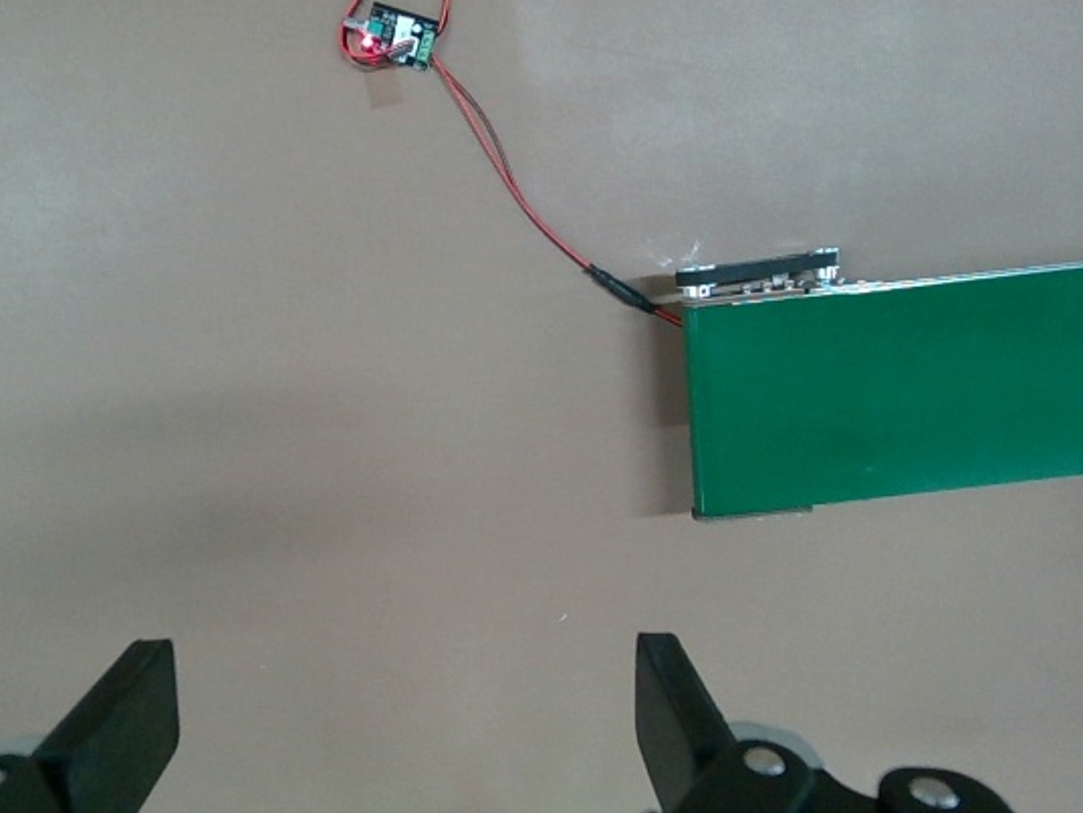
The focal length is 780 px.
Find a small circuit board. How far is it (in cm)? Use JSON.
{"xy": [394, 27], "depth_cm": 55.1}
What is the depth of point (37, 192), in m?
0.579
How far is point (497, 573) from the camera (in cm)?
62.9
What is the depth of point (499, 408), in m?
0.606
